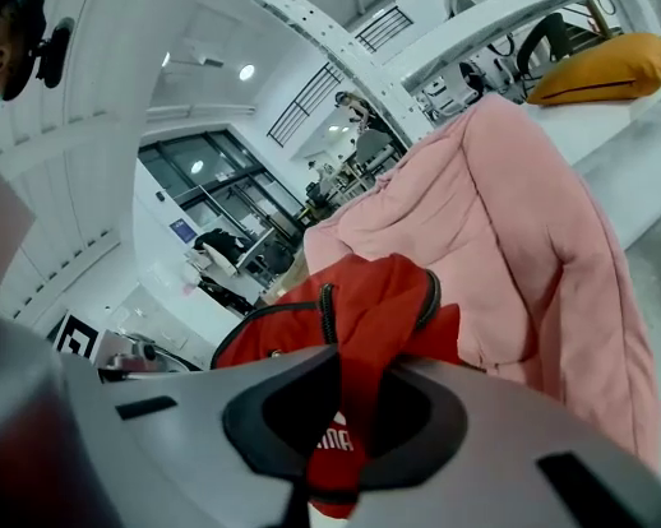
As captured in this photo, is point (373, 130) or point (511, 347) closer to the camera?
point (511, 347)

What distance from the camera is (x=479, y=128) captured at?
234mm

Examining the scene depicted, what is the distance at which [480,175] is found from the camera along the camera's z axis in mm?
271

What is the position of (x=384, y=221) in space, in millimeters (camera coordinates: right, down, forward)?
(119, -94, 405)

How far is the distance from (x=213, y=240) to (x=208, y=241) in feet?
0.280

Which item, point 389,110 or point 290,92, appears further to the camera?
point 290,92

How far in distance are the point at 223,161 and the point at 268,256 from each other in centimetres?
396.3

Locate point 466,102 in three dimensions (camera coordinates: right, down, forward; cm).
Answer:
(159.0, -193.1, 152.5)

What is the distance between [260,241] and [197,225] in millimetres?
1672

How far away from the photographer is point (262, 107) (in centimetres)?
497.3

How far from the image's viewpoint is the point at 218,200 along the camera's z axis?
12.969 ft

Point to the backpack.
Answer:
(365, 309)

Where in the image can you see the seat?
(536, 236)

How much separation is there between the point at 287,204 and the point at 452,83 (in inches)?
184.12

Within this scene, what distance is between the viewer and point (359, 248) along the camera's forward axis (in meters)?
0.494

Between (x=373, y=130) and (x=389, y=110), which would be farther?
(x=373, y=130)

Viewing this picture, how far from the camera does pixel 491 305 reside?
31.0 cm

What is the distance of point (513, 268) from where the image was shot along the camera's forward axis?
10.52 inches

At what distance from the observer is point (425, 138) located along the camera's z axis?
0.305 m
